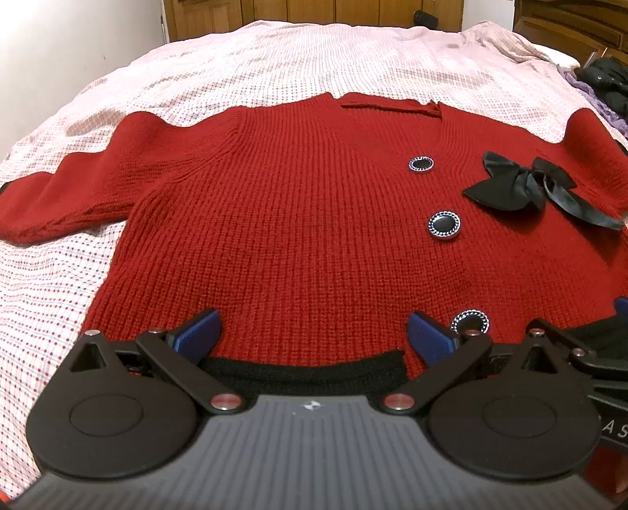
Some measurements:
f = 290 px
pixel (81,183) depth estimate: 22 centimetres
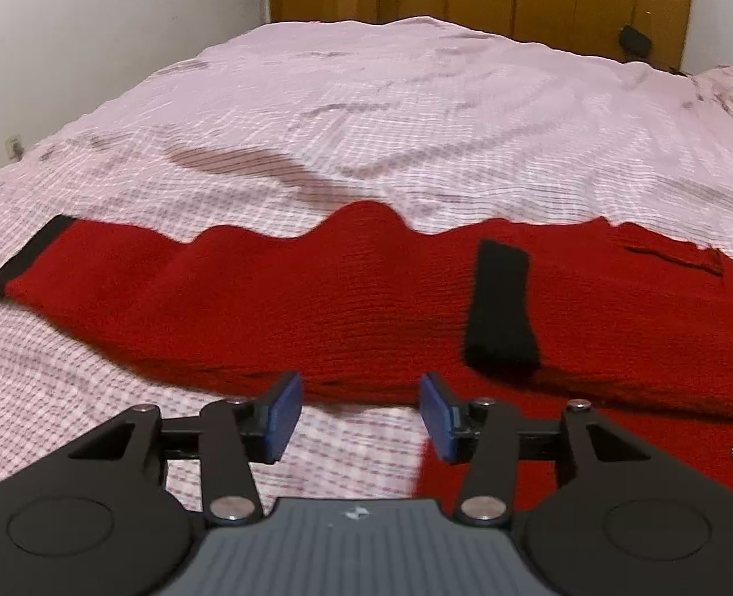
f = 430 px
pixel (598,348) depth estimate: 23 centimetres
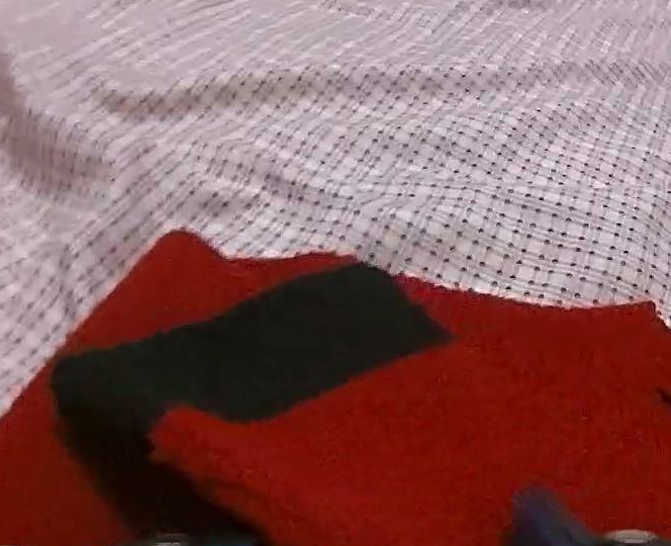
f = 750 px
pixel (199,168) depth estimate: 31 centimetres
